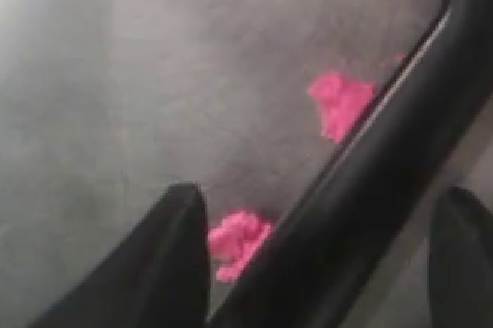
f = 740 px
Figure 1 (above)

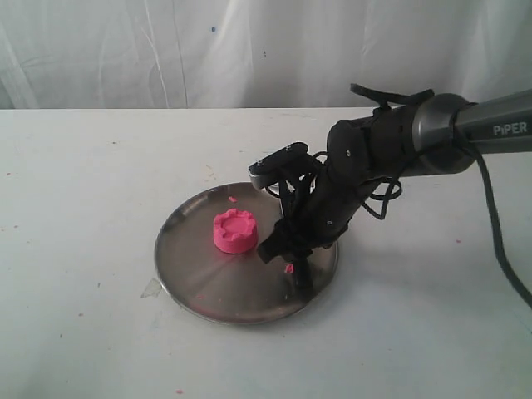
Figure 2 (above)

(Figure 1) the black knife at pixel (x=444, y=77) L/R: Right.
